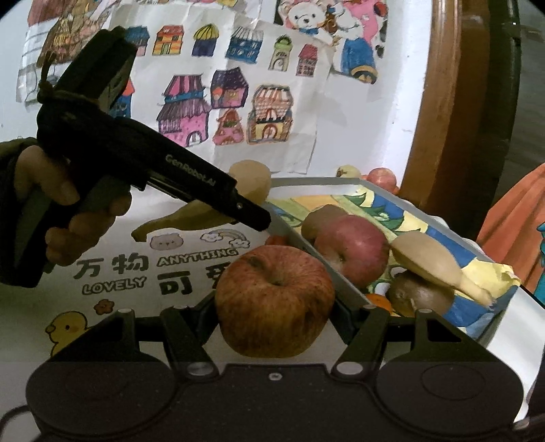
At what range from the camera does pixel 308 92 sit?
0.390 meters

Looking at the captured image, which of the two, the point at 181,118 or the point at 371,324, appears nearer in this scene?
the point at 371,324

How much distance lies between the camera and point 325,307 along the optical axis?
10.8cm

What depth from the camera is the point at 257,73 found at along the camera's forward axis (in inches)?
13.18

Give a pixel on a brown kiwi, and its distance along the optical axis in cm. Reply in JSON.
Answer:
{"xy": [421, 298], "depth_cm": 17.9}

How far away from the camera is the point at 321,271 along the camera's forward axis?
0.118 meters

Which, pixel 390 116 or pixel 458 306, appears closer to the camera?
pixel 458 306

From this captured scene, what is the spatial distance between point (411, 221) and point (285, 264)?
0.351 m

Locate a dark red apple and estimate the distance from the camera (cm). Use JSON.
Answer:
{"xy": [351, 250], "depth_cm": 20.3}

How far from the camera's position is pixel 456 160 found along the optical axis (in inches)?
18.49

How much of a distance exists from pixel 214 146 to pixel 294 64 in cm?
19.3

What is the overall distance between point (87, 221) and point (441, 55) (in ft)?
2.089

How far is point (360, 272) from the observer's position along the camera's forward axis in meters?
0.199

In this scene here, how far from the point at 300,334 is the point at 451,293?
15.8 cm

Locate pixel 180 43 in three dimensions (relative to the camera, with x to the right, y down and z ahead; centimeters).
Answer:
(-13.0, -26.3, 25.8)

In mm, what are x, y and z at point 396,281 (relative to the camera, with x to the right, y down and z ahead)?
(107, 41, 205)

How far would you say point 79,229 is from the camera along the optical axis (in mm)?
129

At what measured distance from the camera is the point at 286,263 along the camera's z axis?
0.386 feet
